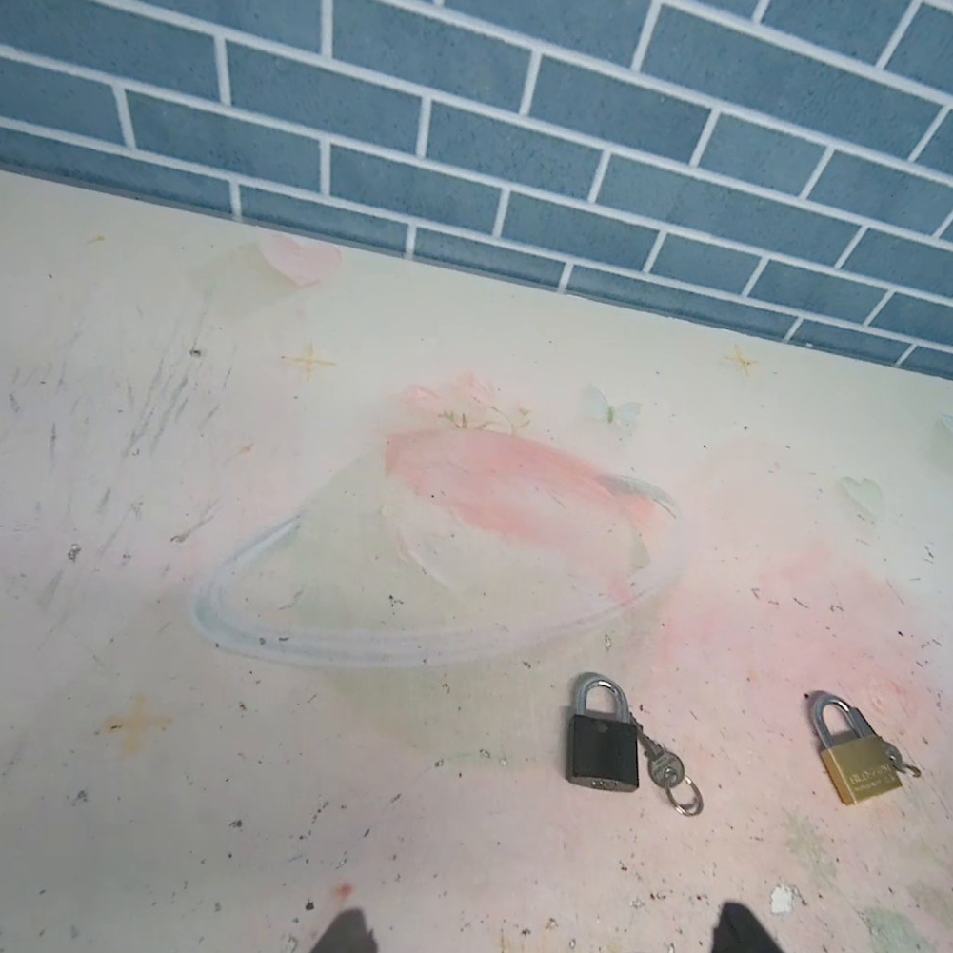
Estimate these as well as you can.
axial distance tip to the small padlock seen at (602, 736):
17.2 cm
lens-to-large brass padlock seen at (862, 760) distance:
33.5 cm
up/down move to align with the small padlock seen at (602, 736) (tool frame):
Down 11.3 cm
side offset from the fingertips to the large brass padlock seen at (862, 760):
Right 17.4 cm
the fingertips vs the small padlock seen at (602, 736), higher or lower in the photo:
Lower
